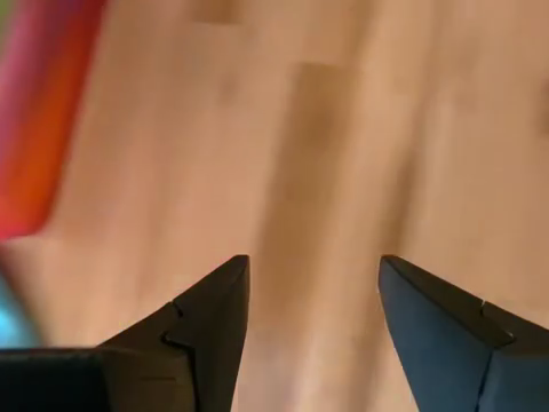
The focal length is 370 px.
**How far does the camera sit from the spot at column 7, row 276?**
25.4 centimetres

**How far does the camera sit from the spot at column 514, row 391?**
5.2 centimetres

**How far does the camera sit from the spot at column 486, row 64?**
20.5 centimetres

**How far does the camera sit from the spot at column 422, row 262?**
20.1 centimetres

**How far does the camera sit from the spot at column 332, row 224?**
21.4 centimetres

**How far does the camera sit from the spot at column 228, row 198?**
22.8 centimetres

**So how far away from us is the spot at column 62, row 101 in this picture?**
23.9 centimetres

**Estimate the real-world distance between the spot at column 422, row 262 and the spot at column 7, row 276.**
26.9 centimetres

